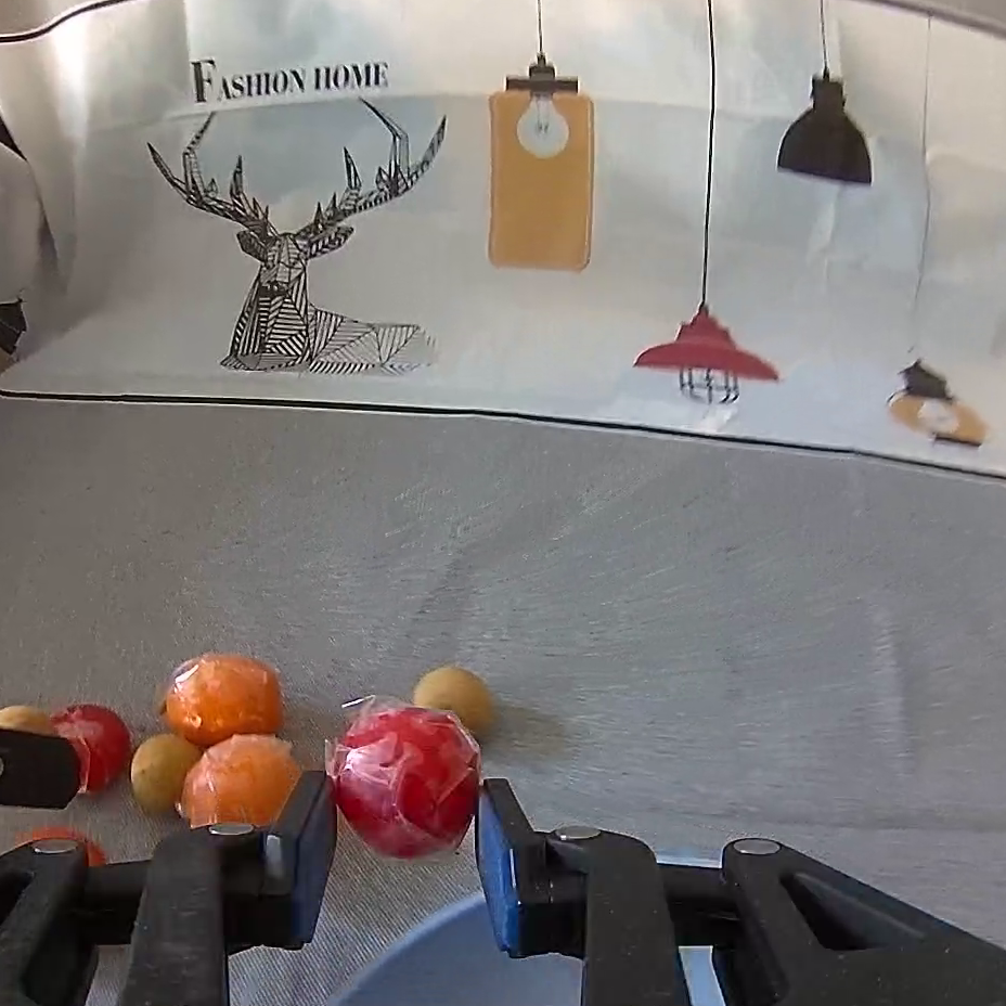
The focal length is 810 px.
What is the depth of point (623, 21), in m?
0.359
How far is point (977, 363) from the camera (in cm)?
39.1
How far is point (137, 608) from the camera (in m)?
0.329
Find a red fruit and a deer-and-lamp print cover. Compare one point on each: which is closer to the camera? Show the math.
Red fruit: at (404, 770), depth ~ 13.6 cm
Deer-and-lamp print cover: at (272, 193), depth ~ 46.8 cm
Comparison: 13.6 < 46.8
Answer: red fruit
